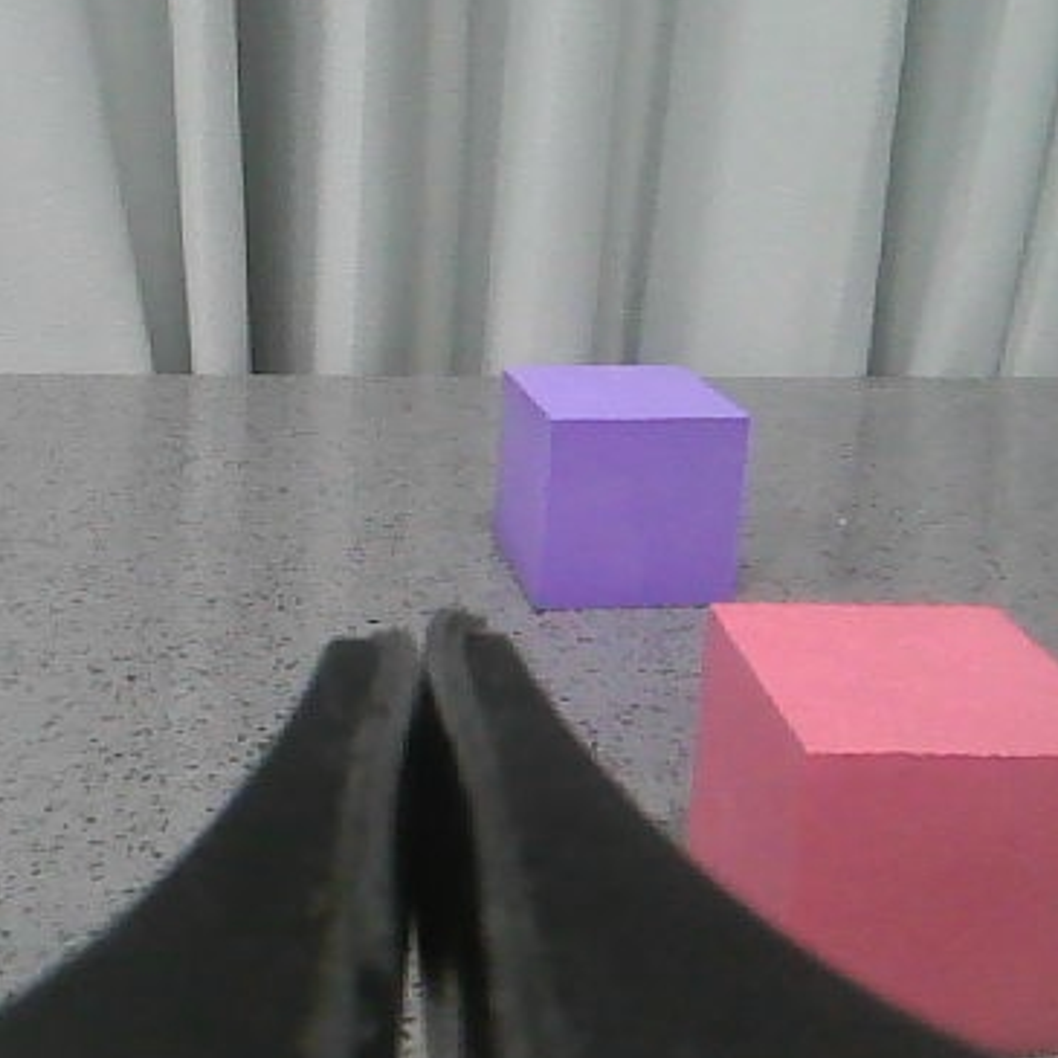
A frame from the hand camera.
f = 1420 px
Input: What width must the gripper clear to close on the purple cube near (621, 491)?
Output: Approximately 0.078 m
Input: What depth would a depth sensor at the camera report for the pink-red cube near (923, 798)?
Output: Approximately 0.234 m
Input: Estimate, in the real 3D scene, the distance from the purple cube near (621, 491) to the pink-red cube near (923, 798).
Output: Approximately 0.185 m
Input: How far away does the purple cube near (621, 491) sit from the point where this was shot?
Output: Approximately 0.414 m
